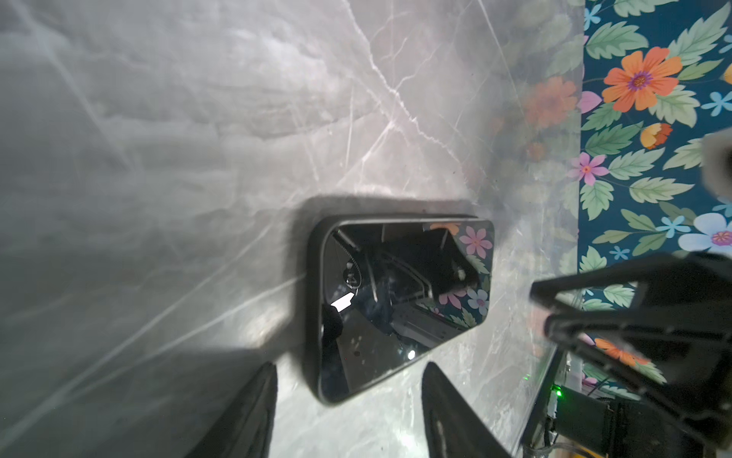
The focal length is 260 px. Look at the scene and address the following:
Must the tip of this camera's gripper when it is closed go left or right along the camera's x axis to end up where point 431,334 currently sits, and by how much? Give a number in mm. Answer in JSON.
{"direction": "right", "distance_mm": 45}

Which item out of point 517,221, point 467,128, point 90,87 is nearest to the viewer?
point 90,87

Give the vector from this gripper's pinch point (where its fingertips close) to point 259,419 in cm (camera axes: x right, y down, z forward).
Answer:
(-2.6, 0.1, -1.9)

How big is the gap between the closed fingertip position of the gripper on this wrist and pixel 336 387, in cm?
1.5

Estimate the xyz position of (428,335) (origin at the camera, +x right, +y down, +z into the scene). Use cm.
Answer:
(4.2, 5.3, 13.9)

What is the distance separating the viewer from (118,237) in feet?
0.220

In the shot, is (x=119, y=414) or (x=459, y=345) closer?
(x=119, y=414)

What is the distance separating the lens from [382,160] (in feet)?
0.423

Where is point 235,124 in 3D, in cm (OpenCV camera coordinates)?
(-3.8, -3.3, 8.3)

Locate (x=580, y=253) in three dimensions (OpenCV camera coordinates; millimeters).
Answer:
(508, 45, 562)

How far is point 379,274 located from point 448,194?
3.46 inches

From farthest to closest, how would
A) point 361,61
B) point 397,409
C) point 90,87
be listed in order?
point 397,409 > point 361,61 > point 90,87

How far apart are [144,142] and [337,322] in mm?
84

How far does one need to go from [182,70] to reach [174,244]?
4.7cm

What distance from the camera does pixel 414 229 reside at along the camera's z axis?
13.0 cm

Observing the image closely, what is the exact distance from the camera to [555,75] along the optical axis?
323mm

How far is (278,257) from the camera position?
0.316 ft

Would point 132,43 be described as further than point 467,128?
No

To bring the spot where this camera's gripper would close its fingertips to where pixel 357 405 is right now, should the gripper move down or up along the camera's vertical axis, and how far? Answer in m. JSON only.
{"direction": "down", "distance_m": 0.032}

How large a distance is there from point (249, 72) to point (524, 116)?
0.279 meters

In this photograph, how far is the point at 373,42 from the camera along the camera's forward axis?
120 millimetres

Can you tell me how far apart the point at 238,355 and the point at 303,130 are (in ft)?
0.264

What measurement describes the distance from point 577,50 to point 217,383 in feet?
1.899

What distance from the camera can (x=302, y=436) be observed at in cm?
11.0

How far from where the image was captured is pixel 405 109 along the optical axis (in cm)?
13.8

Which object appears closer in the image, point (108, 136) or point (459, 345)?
point (108, 136)

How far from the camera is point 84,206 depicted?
0.205 feet
